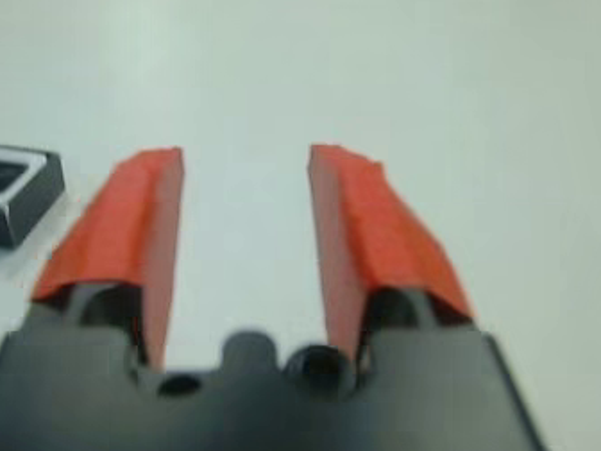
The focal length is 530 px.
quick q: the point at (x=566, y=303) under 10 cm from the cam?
No.
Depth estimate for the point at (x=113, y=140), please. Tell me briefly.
Around 28.4 cm.
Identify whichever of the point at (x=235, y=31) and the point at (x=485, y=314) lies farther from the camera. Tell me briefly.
The point at (x=235, y=31), it's more distant.
